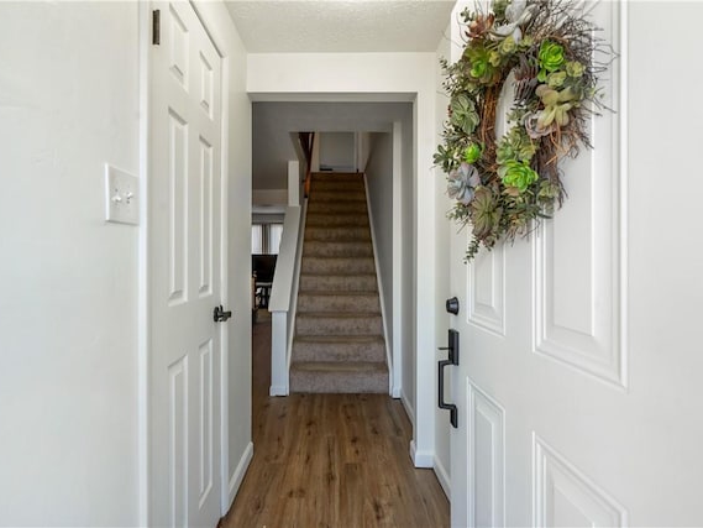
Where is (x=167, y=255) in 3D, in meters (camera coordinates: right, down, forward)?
(-0.57, -0.03, 1.13)

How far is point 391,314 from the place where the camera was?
342cm

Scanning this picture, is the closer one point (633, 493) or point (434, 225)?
point (633, 493)

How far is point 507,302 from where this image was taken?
866 mm

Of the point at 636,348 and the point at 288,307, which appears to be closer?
the point at 636,348

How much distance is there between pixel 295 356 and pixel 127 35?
2952mm

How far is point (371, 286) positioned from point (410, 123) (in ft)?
6.39

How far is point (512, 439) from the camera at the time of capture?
0.84 metres

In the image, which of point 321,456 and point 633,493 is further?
point 321,456

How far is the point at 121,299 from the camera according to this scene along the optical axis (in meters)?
0.88

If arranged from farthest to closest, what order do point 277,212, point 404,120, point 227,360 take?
point 277,212, point 404,120, point 227,360

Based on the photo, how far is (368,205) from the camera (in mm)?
5221

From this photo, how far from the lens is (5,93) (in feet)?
1.81

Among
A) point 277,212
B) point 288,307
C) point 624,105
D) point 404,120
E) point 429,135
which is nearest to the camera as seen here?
point 624,105

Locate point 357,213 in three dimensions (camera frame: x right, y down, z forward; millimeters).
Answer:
(77, -702, 5207)

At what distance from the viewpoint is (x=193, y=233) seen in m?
1.33

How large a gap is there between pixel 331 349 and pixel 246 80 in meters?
2.35

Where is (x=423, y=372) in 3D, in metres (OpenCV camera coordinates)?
(0.40, 0.61, 2.13)

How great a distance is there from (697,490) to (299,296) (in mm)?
3760

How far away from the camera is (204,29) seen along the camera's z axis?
56.0 inches

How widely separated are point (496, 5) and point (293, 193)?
384cm

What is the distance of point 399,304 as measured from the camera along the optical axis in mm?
3096

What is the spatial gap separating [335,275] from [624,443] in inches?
153
